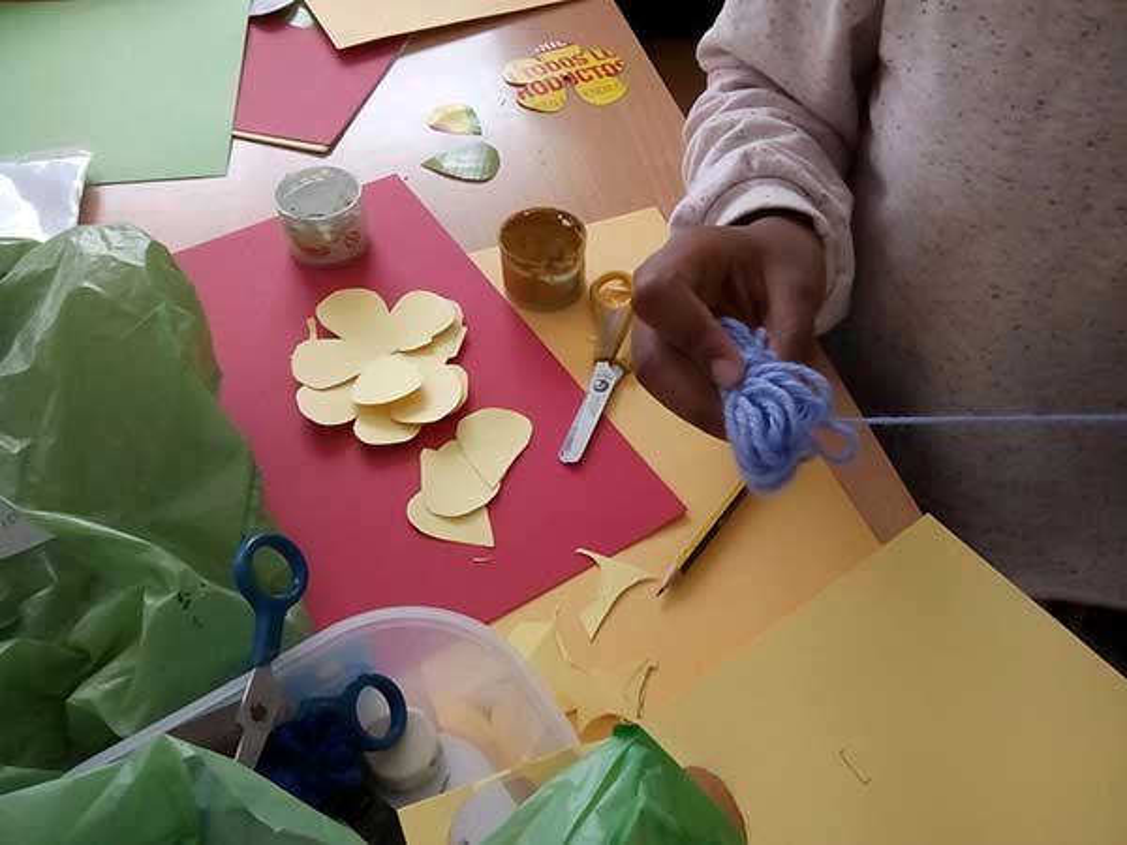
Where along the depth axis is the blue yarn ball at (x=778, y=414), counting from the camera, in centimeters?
Close to 67 centimeters.
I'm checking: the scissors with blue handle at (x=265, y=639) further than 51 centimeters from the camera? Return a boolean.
True
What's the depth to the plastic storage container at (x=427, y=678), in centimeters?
Its depth is about 74 centimeters.
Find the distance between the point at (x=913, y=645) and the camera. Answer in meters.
0.74 meters or so.
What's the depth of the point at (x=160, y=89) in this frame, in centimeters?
Close to 106 centimeters.
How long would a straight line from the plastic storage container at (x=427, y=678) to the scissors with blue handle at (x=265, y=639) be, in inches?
About 3 inches, straight-line.
